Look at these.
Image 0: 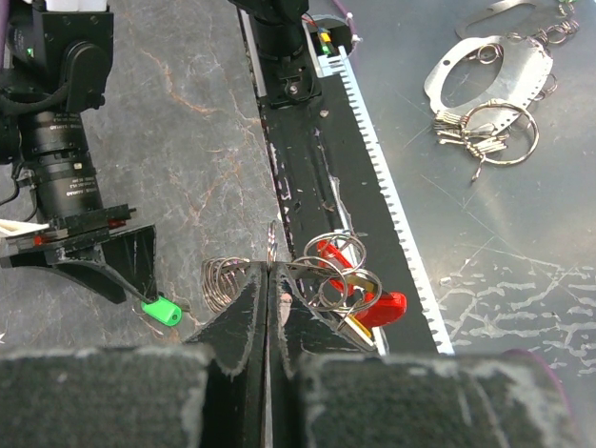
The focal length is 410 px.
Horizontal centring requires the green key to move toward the right.
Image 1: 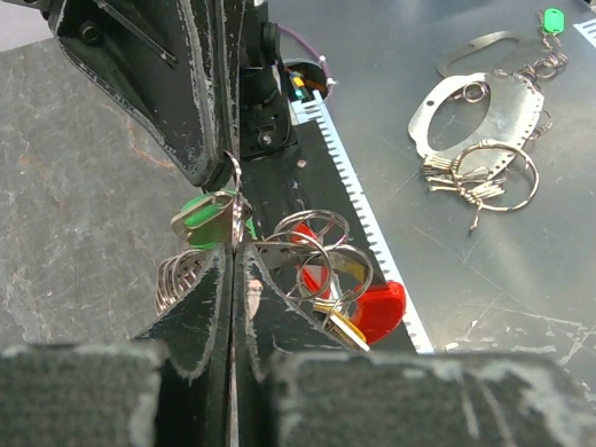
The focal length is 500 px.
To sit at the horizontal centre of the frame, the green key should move left.
